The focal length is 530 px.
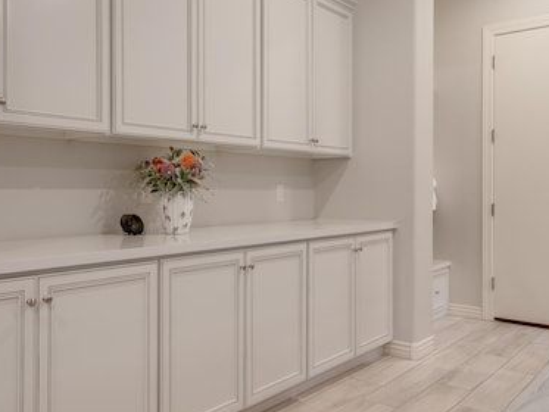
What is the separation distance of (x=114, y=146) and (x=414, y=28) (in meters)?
2.13

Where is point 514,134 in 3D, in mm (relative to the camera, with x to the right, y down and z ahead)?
(1940, -590, 4575)

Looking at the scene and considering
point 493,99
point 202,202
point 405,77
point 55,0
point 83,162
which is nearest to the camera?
point 55,0

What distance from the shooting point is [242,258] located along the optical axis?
2419mm

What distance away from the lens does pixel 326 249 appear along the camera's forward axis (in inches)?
117

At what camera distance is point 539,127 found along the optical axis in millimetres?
4476

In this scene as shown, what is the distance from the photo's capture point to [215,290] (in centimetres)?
229

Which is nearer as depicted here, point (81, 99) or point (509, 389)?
point (81, 99)

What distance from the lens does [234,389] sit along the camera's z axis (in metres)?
2.42

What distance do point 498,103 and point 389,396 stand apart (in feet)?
9.17

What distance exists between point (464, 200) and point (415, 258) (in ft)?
4.83

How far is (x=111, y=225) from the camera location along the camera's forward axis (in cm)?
247

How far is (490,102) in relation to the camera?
15.3 ft

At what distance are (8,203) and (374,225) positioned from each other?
2.16 m

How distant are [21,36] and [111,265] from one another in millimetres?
893

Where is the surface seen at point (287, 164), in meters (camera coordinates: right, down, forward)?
(0.08, -0.29, 3.66)

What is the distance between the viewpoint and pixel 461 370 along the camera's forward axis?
3455 millimetres

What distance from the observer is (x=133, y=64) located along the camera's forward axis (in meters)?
2.20

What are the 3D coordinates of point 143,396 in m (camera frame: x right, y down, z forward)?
(-0.50, 0.72, 1.99)

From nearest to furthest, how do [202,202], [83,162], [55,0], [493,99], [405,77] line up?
[55,0]
[83,162]
[202,202]
[405,77]
[493,99]

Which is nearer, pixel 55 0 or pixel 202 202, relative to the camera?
pixel 55 0

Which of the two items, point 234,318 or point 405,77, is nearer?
point 234,318

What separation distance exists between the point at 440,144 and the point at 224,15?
284 centimetres
